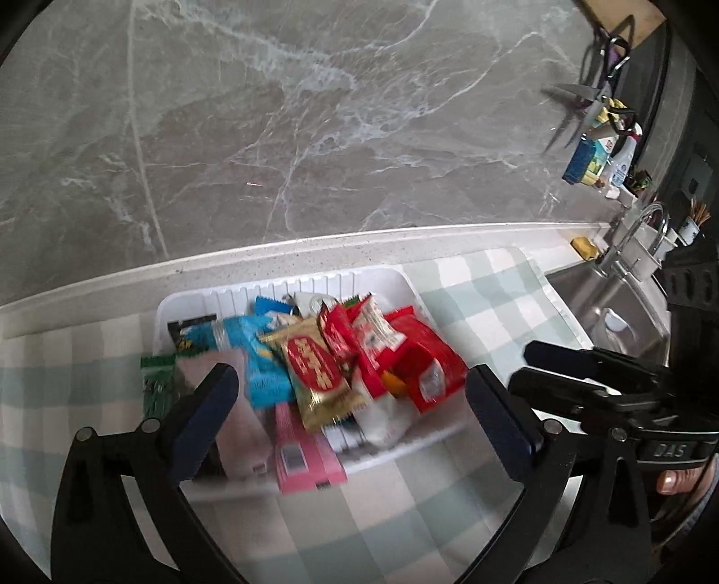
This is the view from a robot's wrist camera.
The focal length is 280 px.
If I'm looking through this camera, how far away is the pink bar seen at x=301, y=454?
About 17.1 cm.
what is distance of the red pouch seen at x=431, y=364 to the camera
About 21.0 cm.
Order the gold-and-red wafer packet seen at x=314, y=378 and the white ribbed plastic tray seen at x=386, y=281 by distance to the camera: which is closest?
The gold-and-red wafer packet.
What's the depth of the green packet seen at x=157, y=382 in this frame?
About 17.4 cm.
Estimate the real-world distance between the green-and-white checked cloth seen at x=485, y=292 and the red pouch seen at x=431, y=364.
About 21.4 cm.
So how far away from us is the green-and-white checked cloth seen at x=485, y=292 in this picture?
About 36.9 cm.
